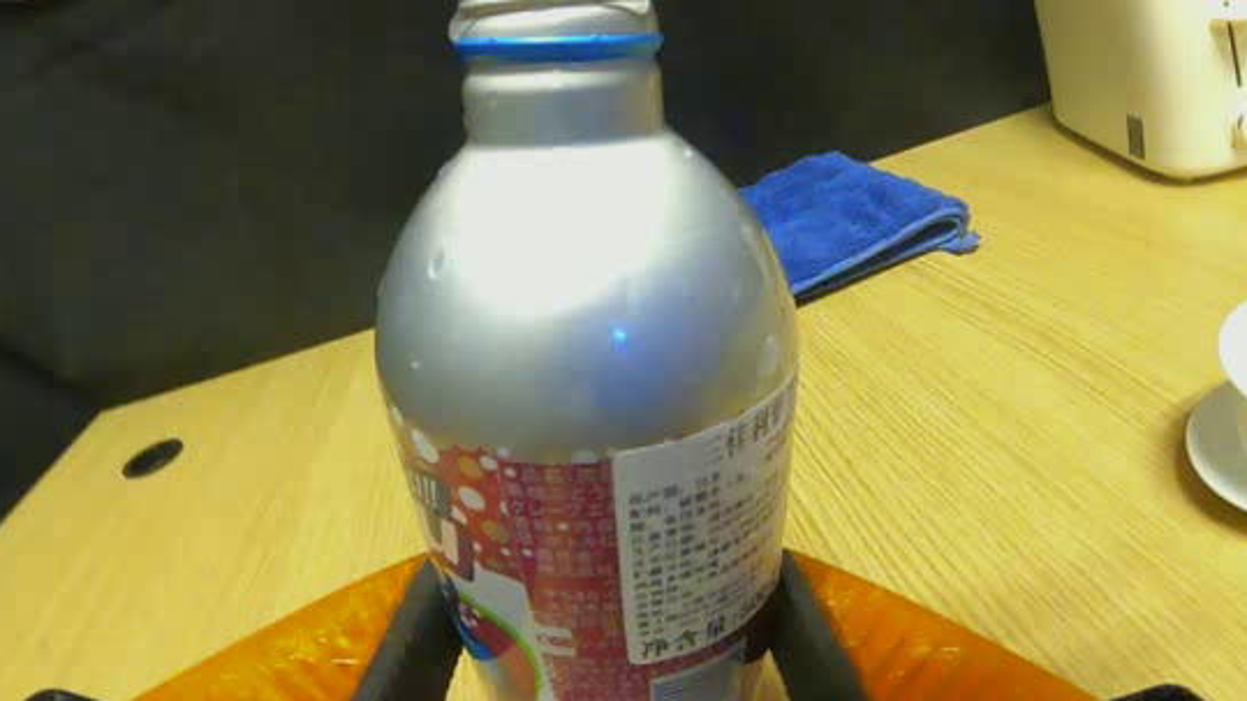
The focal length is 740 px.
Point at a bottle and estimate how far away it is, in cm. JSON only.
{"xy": [581, 336], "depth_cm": 7.9}
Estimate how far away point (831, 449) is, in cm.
27.4
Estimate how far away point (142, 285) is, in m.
0.488
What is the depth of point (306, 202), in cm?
49.5
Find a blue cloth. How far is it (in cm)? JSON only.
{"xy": [850, 220], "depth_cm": 43.4}
